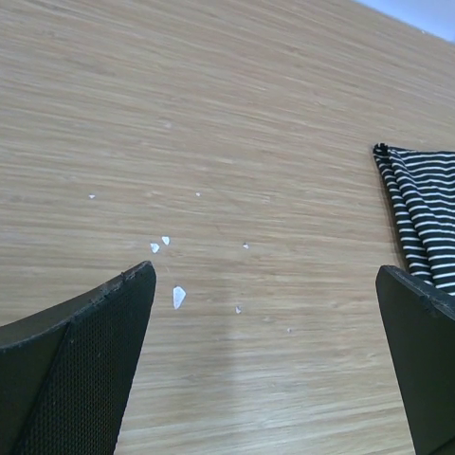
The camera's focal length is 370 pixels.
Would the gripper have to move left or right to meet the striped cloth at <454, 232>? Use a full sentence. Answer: The side of the gripper that the striped cloth at <454, 232> is on is the right.
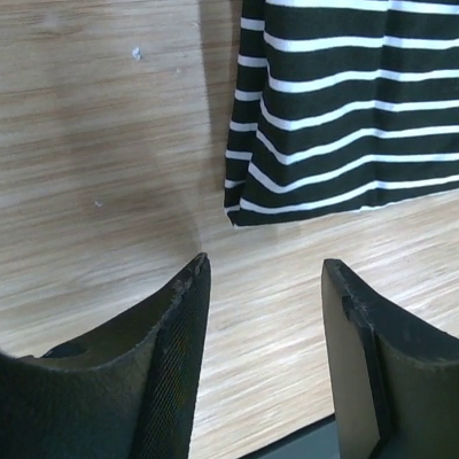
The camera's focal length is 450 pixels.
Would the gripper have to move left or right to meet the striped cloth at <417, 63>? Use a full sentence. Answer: The side of the gripper that the striped cloth at <417, 63> is on is the right.
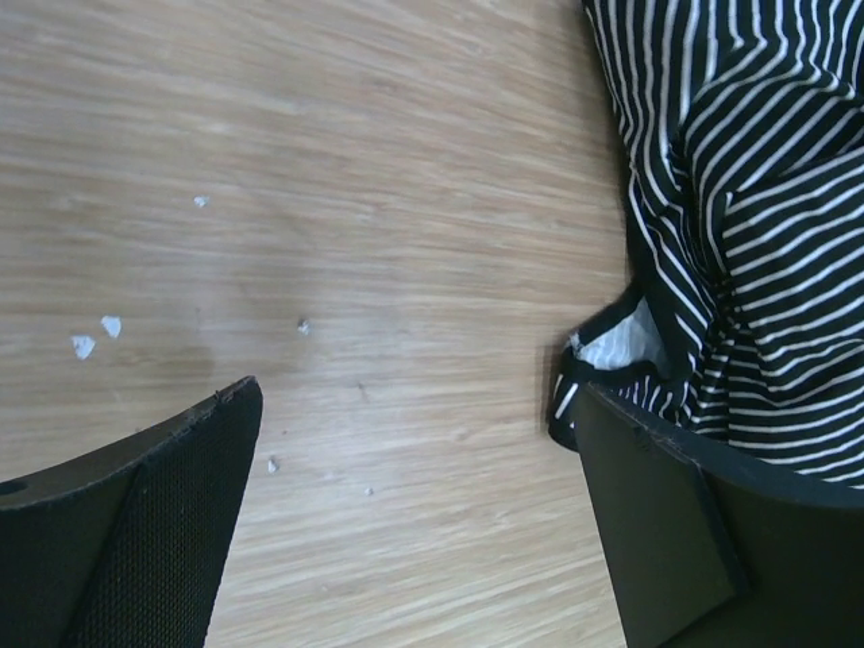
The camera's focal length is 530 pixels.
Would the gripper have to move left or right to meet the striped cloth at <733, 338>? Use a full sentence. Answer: The side of the gripper that the striped cloth at <733, 338> is on is the right.
